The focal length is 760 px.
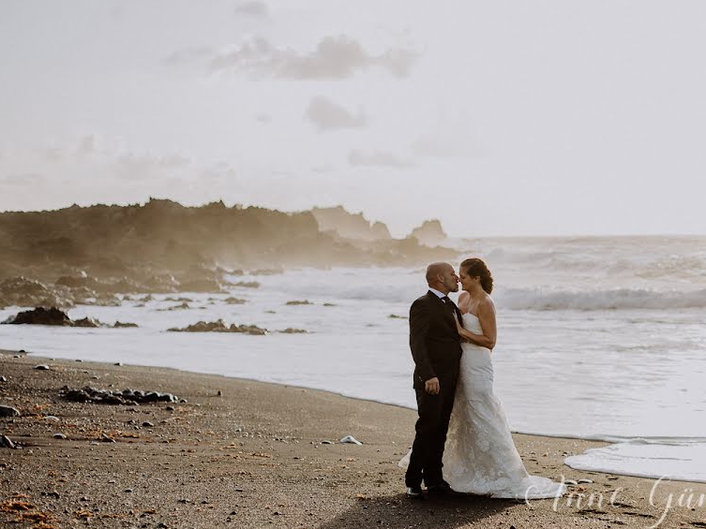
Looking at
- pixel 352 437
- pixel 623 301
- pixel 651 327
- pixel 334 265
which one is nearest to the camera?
pixel 352 437

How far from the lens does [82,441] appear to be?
7.27 meters

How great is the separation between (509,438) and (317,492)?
63.3 inches

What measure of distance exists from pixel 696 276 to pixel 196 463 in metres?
38.3

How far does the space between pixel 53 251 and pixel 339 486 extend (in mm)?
51799

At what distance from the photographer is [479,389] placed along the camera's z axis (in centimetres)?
622

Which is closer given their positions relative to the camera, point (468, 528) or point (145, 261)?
point (468, 528)

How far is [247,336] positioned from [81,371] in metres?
8.13

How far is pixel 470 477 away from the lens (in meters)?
6.13

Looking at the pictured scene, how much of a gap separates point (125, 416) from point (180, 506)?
3.69 m

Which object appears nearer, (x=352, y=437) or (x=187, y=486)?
(x=187, y=486)

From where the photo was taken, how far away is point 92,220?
220ft

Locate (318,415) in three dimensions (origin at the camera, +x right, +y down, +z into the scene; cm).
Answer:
(-44, 194, 973)

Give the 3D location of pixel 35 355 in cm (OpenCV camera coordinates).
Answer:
(-599, 172, 1429)

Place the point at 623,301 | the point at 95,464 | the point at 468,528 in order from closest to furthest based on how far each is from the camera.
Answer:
the point at 468,528, the point at 95,464, the point at 623,301

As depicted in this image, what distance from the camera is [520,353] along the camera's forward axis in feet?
52.6

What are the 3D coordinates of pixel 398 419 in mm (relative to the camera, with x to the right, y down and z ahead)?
(575, 1990, 9705)

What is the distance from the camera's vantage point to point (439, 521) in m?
5.38

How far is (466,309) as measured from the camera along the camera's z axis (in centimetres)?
643

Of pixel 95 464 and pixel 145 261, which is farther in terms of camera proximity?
pixel 145 261

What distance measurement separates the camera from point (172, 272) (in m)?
47.1

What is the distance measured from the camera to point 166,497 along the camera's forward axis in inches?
216

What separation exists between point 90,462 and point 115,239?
60.2 meters
